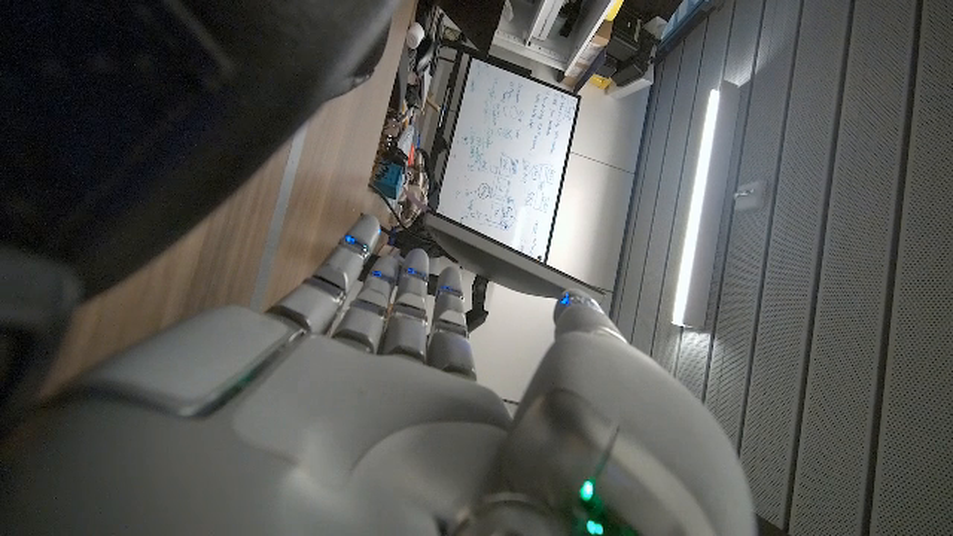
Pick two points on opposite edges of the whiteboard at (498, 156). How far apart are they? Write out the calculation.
Actual span ≈ 75.7 cm
Opposite edges: (451, 146), (563, 172)
Span in the image = sqrt((563 - 451)^2 + (172 - 146)^2) = 115 px
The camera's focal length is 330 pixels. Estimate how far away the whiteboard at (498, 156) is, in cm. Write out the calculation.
Distance = focal length * actual span / span in the image = 330 * 75.7 / 115 = 217.2 cm
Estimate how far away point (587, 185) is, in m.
2.52
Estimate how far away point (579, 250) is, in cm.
247.7
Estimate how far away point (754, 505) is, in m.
1.28
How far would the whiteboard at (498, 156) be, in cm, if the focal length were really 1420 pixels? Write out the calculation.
Distance = focal length * actual span / span in the image = 1420 * 75.7 / 115 = 934.7 cm
